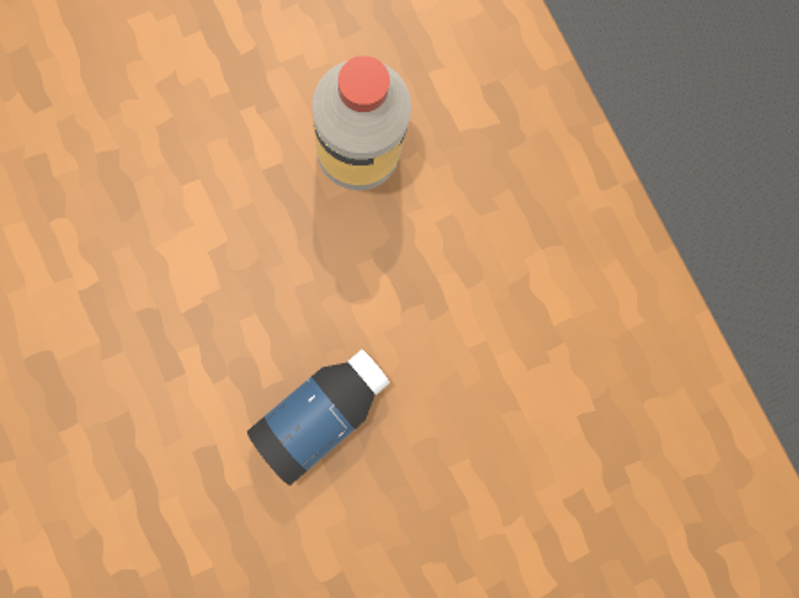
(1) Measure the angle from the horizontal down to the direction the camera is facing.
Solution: 82 degrees
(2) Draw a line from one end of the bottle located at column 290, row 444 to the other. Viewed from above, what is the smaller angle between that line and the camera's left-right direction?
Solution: 41 degrees
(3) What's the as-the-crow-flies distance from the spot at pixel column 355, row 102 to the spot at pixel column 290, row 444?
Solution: 22.0cm
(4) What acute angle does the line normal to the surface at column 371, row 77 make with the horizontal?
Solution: 90 degrees
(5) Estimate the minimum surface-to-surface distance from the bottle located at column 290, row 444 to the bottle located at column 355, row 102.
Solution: 11.9cm
